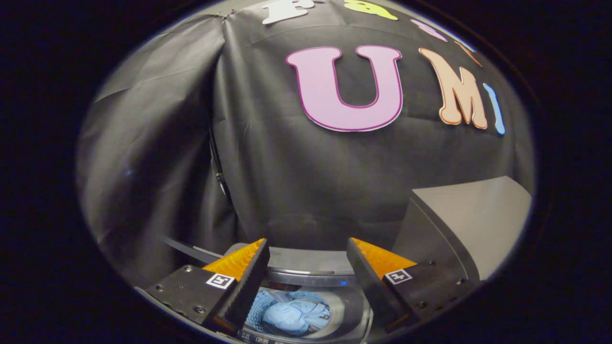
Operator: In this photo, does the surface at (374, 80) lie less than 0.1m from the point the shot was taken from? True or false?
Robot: False.
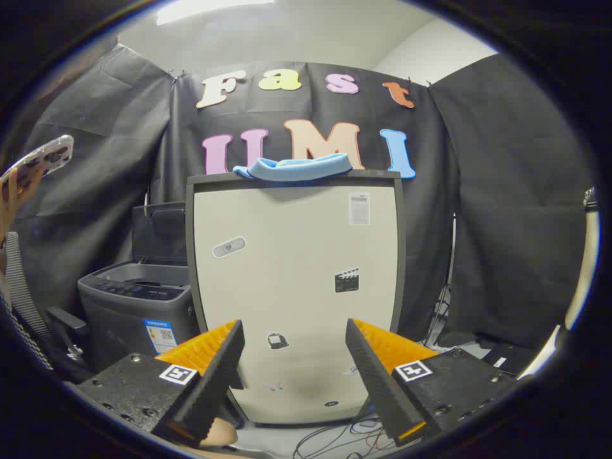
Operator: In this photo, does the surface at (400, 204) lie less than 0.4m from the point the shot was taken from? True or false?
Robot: True.
